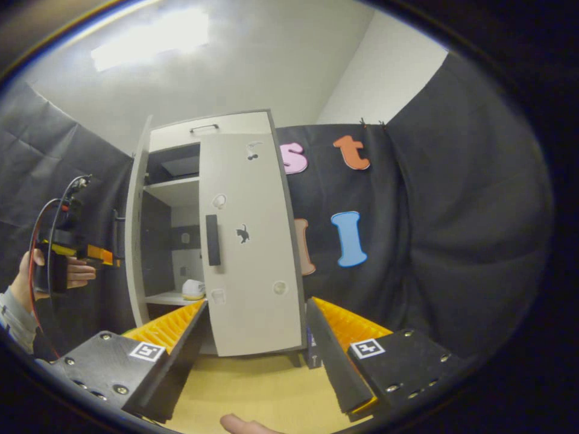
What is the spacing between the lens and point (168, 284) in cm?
67.5

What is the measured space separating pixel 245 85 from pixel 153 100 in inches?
42.57

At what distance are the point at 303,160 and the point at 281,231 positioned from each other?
0.713 m

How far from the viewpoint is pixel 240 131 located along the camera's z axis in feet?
2.194

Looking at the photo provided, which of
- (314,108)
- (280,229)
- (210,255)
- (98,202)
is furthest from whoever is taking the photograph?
(314,108)

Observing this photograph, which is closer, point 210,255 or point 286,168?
point 210,255

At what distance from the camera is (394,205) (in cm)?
103.4

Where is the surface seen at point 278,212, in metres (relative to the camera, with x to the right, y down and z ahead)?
(-0.029, -0.014, 0.543)

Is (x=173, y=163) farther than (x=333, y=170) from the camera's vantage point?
No

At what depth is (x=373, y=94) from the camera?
1263 millimetres

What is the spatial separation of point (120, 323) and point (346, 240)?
4.668 feet

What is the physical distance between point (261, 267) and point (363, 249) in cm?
71.2

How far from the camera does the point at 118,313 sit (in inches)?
25.63

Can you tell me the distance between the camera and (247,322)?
0.415 metres

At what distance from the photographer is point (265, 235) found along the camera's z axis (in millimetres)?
508

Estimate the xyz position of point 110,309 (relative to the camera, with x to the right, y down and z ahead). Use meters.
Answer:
(-0.953, 0.593, 0.599)

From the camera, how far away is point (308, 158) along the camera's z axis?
1.103 meters
